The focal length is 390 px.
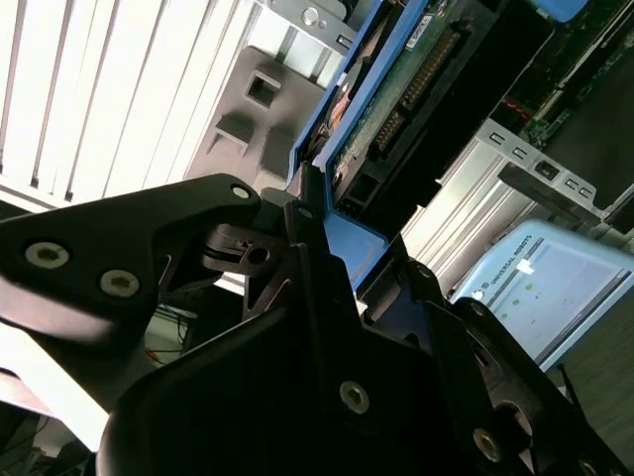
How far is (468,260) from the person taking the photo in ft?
1.769

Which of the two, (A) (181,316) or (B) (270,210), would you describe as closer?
(B) (270,210)

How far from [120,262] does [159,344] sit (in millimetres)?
1648

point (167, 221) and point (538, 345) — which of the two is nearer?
point (167, 221)

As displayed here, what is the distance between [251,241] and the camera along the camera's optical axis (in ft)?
0.349

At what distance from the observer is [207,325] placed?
4.509 ft

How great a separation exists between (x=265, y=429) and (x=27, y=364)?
0.044 metres

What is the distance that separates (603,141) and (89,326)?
440 millimetres

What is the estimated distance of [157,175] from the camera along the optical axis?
46.6 cm

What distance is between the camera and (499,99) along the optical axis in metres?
0.119

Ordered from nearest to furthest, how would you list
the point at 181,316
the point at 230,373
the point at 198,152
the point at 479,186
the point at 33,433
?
the point at 230,373 → the point at 198,152 → the point at 479,186 → the point at 181,316 → the point at 33,433

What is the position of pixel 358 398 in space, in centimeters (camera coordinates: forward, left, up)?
(6.8, -0.7, -2.8)

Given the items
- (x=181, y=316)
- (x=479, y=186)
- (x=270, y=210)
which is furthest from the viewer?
(x=181, y=316)

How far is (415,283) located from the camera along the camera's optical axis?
12.0 centimetres

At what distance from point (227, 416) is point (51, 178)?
1.694ft

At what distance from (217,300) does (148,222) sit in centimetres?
150.1

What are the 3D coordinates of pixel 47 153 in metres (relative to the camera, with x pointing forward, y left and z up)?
(0.449, 0.311, 0.095)

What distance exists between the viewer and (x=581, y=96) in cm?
41.3

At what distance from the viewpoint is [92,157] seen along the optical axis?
453 millimetres

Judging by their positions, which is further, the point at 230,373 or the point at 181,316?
the point at 181,316

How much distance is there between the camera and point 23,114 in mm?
425

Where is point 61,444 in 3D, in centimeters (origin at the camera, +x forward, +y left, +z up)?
(183.5, 120.2, -98.9)

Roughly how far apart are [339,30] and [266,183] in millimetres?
128
